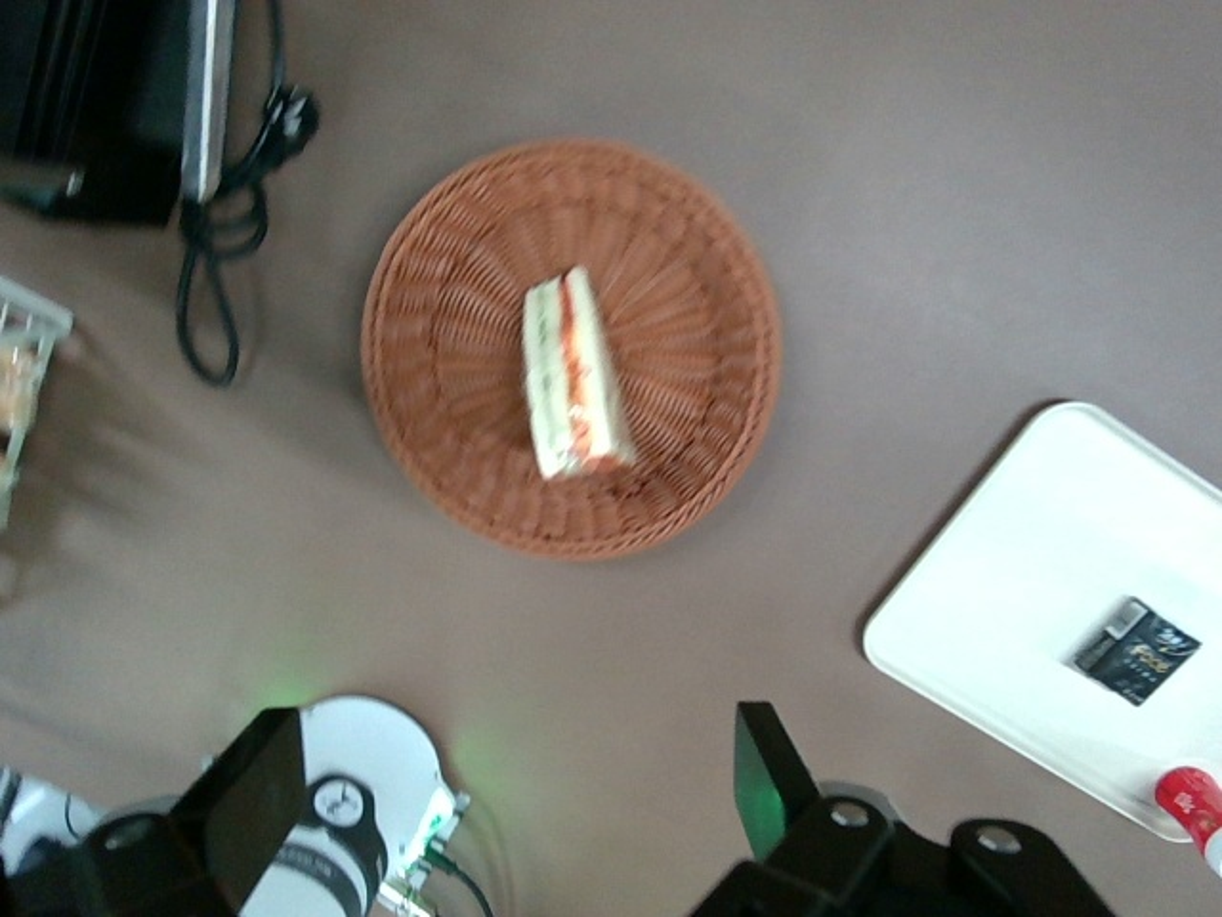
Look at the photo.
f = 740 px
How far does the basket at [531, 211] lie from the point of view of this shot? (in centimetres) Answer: Its depth is about 53.4 cm.
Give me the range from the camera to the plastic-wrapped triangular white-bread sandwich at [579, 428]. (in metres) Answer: 0.471 m, roughly.
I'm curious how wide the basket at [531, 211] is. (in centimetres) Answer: I'd say 29.3 cm.
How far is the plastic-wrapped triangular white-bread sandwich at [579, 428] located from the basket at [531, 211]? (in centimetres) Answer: Straight line: 17.7 cm.
